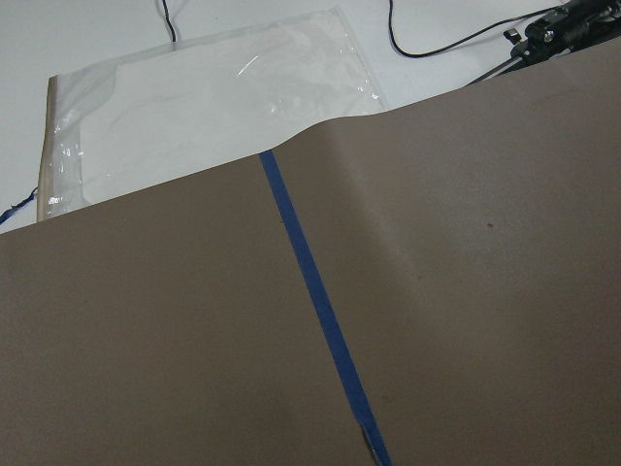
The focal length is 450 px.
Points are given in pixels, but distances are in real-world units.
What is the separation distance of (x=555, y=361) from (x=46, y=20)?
0.713 m

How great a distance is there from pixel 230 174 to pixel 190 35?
0.331 metres

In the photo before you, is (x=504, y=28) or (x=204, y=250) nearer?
(x=204, y=250)

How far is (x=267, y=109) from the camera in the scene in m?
0.505

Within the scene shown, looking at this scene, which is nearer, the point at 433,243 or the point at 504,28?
the point at 433,243

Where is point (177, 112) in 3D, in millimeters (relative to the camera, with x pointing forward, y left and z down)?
(511, 152, -140)

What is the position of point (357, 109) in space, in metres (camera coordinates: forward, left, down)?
(0.497, -0.051, -0.139)

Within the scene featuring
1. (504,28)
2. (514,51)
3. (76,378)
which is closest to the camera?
(76,378)

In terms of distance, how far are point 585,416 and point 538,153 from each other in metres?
0.175

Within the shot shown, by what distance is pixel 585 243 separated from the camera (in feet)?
0.935

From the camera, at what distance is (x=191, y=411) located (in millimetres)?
258

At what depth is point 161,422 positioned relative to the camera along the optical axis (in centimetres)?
25.6

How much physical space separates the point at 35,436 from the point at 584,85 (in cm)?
44.4

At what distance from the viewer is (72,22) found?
1.983 feet

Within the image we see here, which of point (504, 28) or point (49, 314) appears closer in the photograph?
point (49, 314)

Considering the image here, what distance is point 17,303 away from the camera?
299mm

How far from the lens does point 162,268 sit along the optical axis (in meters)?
0.302

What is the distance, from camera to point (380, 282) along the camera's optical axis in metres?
0.283

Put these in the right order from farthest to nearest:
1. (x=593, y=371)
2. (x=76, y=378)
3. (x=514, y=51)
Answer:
(x=514, y=51) → (x=76, y=378) → (x=593, y=371)

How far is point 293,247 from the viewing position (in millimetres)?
300

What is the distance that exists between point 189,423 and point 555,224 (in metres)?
0.256

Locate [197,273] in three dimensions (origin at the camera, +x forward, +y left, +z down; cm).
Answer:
(29.8, 7.5, 2.5)
